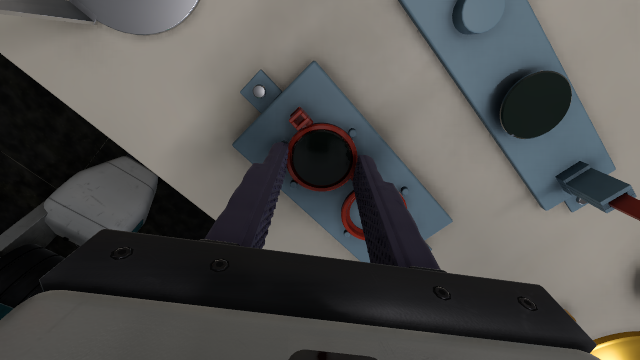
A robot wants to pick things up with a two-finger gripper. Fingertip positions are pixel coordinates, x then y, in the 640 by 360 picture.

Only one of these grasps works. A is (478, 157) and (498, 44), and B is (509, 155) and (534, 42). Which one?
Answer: B

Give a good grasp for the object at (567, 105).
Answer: [[501, 147], [547, 52]]

